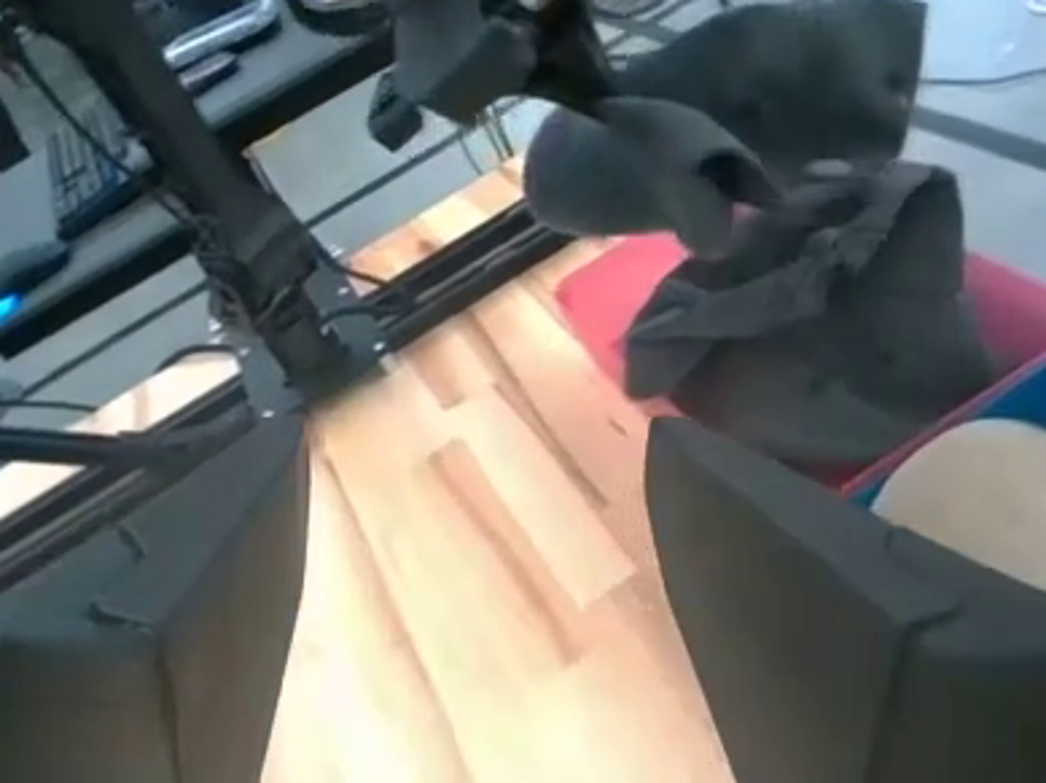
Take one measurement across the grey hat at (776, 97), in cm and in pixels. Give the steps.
Real span ≈ 8.7 cm
Endpoints: (767, 3), (786, 182)
Apparent span = √((786 − 767)² + (182 − 3)²) = 180 px
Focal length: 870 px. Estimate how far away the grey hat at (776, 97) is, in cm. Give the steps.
Distance = focal length × real span / apparent span = 870 × 8.7 / 180 = 42.0 cm
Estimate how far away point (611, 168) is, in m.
0.439
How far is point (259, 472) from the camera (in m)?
0.086
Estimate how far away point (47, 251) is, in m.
1.051
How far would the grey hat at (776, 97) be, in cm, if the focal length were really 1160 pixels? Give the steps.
Distance = focal length × real span / apparent span = 1160 × 8.7 / 180 = 56.1 cm
